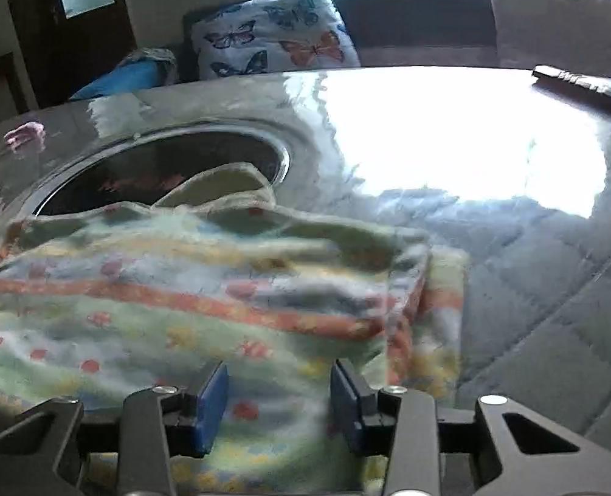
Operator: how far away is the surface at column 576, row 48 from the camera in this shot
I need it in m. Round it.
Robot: That's 1.43 m.
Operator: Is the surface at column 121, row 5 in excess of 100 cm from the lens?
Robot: yes
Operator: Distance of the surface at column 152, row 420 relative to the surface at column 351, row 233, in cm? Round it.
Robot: They're about 17 cm apart.
